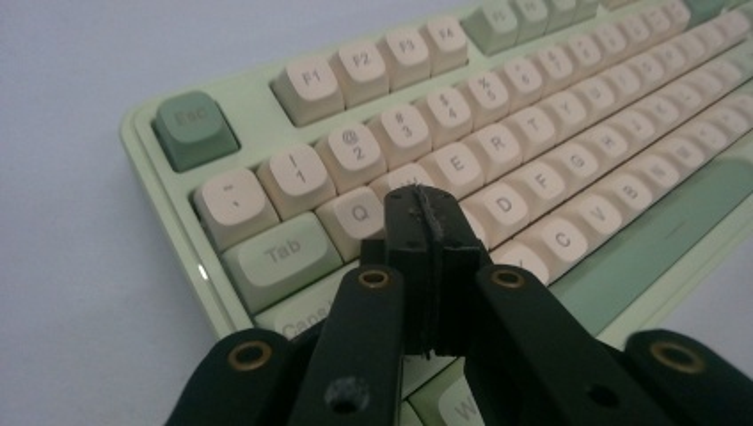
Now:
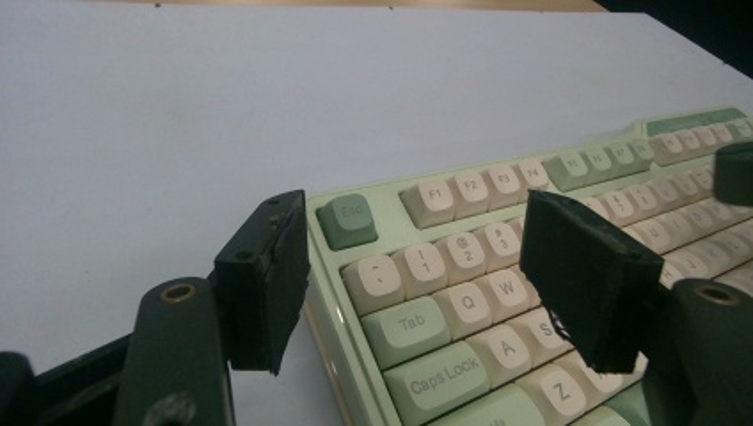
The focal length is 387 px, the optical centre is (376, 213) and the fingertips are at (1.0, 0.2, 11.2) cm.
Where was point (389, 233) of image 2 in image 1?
[257, 138]
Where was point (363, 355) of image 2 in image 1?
[226, 304]
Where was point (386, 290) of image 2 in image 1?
[244, 215]
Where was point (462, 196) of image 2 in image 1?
[350, 76]
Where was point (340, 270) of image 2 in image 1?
[189, 197]
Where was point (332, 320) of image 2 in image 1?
[190, 277]
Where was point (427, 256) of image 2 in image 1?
[301, 163]
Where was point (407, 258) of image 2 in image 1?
[273, 169]
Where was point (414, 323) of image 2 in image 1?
[286, 252]
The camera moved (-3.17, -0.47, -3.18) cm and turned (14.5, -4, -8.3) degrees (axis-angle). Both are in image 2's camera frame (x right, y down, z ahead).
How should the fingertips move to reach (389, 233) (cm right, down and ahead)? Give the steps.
Match in image 1: (257, 138)
Lens distortion: small
Without the rotation = (257, 138) rotated by (-14.5, 4, 8.3) degrees = (293, 223)
Shift in x = 293 - 389 = -96 px
Pixels from centre = 293 - 376 = -83 px
Depth = (focal length * move right - pixels from centre * move ahead) / shift = (387 * (-3.17) - (-83) * (-3.18)) / (-96) = (-1226.79 - 263.94) / (-96) = -1490.73 / (-96) = 15.5 cm
Right of the camera = (x - centre x) * depth / focal length = (389 - 376) * 15.5 / 387 = 0.5 cm
Down from the camera = (y - centre y) * depth / focal length = (233 - 213) * 15.5 / 387 = 0.8 cm
From the fingertips = (right, down, depth) - fingertips = (0.5, 0.8, 15.5) - (1.0, 0.2, 11.2) = (-0.5, 0.6, 4.3) cm
Is that point where the fingertips would close? no
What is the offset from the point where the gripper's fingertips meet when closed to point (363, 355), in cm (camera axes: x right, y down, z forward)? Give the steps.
Match in image 1: (226, 304)
Lens distortion: small
Without the rotation = (226, 304) rotated by (-14.5, 4, 8.3) degrees = (225, 389)
Shift in x = 225 - 363 = -138 px
Pixels from centre = 225 - 376 = -151 px
Depth = (focal length * move right - pixels from centre * move ahead) / shift = (387 * (-3.17) - (-151) * (-3.18)) / (-138) = (-1226.79 - 480.18) / (-138) = -1706.97 / (-138) = 12.4 cm
Right of the camera = (x - centre x) * depth / focal length = (363 - 376) * 12.4 / 387 = -0.4 cm
Down from the camera = (y - centre y) * depth / focal length = (355 - 213) * 12.4 / 387 = 4.5 cm
From the fingertips = (right, down, depth) - fingertips = (-0.4, 4.5, 12.4) - (1.0, 0.2, 11.2) = (-1.4, 4.3, 1.2) cm
Is that point where the fingertips would close? no
